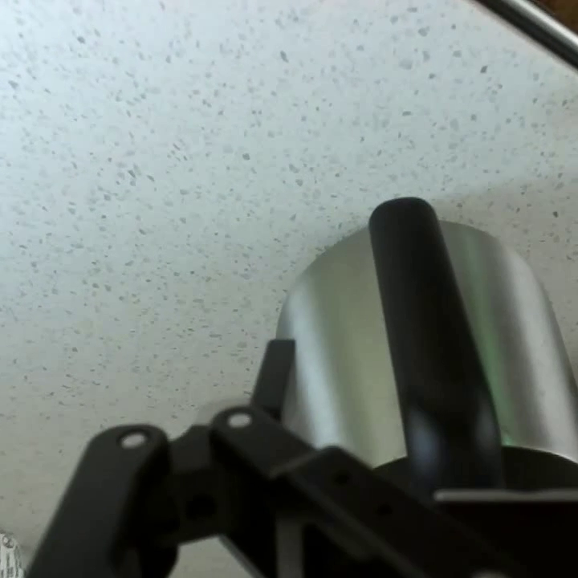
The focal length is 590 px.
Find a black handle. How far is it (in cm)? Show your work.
Location: (449, 422)
Endpoints: (390, 353), (472, 338)
Size in pixels = √((472 - 390)² + (353 - 338)²) = 83 px
True size ≈ 2.7 cm
Distance from the camera = focal length × true size / size in pixels = 590 × 2.7 / 83 = 19.2 cm
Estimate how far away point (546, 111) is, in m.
0.274
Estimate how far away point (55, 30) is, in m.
0.242
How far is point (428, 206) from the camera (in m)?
0.244
